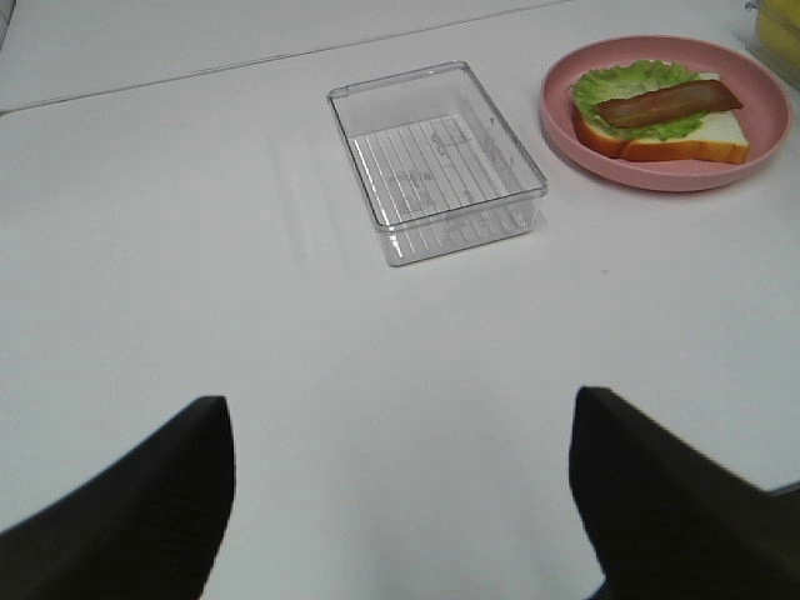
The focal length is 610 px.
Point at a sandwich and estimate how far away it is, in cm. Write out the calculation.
Location: (645, 109)
Opposite edges: (573, 108), (733, 112)
Size in pixels = √((733 − 573)² + (112 − 108)²) = 160 px
Physical size ≈ 13.3 cm
Depth = focal length × physical size / size in pixels = 610 × 13.3 / 160 = 50.7 cm
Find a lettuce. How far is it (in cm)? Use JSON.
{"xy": [645, 75], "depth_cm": 57.5}
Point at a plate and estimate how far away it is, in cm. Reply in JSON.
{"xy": [765, 118], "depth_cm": 54.3}
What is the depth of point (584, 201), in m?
0.512
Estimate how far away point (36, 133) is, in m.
0.623
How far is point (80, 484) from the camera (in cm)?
37.8
